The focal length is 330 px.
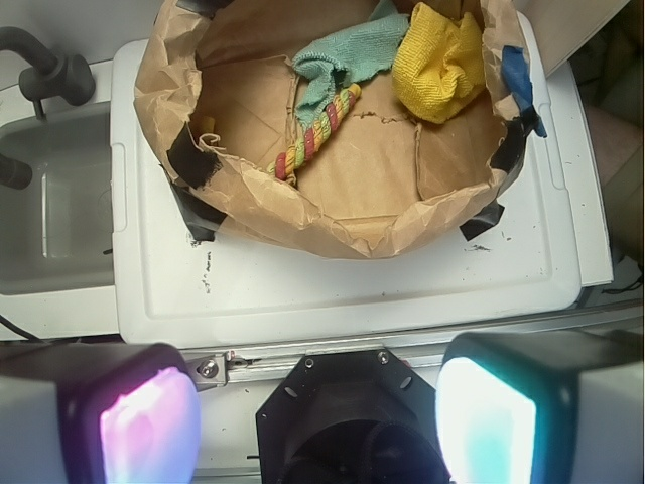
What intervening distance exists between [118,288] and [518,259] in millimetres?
352

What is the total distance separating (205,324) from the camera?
0.933 feet

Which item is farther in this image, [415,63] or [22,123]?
[22,123]

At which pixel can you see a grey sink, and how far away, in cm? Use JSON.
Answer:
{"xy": [51, 203], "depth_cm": 31.9}

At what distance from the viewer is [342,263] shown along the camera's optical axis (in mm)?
284

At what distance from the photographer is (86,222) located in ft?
1.032

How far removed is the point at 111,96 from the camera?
308 mm

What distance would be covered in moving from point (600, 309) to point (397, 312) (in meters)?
0.189

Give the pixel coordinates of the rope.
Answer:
(317, 129)

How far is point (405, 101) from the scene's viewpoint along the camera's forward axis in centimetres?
26.9

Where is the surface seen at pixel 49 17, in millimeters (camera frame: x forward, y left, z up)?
(265, 232, 207)

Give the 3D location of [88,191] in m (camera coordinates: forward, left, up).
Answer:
(0.317, 0.215, 0.055)

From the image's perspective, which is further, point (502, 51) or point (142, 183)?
point (142, 183)

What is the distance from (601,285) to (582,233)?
53 millimetres

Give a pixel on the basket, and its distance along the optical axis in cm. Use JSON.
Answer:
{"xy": [303, 217], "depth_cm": 17.1}

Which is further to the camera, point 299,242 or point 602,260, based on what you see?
point 602,260

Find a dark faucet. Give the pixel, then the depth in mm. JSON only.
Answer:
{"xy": [44, 70], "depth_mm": 278}

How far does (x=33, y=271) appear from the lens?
12.28 inches

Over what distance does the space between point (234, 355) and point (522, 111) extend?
0.879ft

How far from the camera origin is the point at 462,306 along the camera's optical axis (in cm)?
27.8

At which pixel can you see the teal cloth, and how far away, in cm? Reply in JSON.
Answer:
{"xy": [337, 55], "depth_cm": 28.5}

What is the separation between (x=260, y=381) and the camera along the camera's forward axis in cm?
27.9
